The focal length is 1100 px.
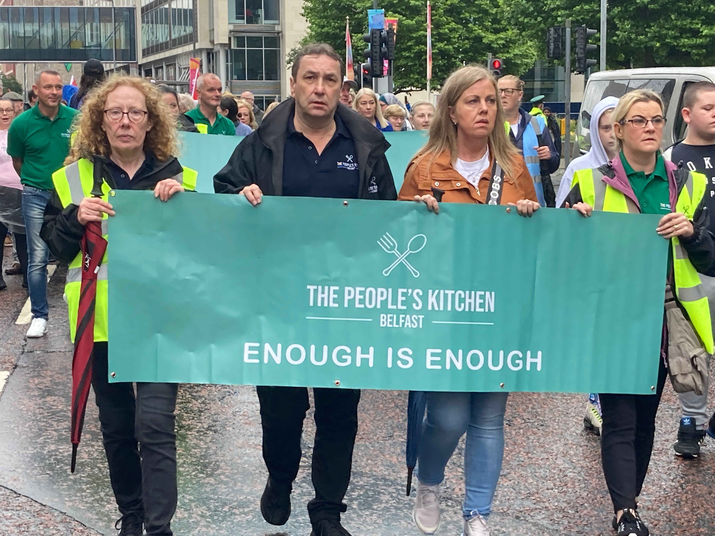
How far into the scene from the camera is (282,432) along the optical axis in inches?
174

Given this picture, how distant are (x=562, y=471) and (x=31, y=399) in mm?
3253

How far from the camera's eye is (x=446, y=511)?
471 centimetres

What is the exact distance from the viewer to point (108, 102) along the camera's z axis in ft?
13.7

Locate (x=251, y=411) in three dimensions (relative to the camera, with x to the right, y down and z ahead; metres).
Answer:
(-0.62, 0.83, 6.39)

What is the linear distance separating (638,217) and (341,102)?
129cm

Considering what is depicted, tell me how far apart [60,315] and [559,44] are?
79.1ft

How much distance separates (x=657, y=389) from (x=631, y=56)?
4042cm

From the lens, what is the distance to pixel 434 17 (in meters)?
53.1

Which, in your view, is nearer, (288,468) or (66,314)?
(288,468)

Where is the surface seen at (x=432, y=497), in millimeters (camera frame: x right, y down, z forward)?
(295, 909, 4352)

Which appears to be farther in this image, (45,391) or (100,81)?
(100,81)

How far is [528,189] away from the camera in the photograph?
4.42 meters

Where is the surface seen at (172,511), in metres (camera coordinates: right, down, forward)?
(-0.66, 0.86, 3.91)

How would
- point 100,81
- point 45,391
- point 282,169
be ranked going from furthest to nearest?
point 100,81, point 45,391, point 282,169

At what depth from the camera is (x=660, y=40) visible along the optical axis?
41.3 metres

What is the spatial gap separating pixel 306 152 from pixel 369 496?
5.28 feet

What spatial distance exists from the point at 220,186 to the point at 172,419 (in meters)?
0.93

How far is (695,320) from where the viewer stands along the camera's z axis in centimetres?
434

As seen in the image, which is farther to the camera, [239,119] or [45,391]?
[239,119]

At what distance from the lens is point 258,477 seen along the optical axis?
16.7 ft

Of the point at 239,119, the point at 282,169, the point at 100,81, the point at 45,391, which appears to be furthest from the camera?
the point at 239,119

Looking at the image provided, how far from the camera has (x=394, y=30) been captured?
104 ft
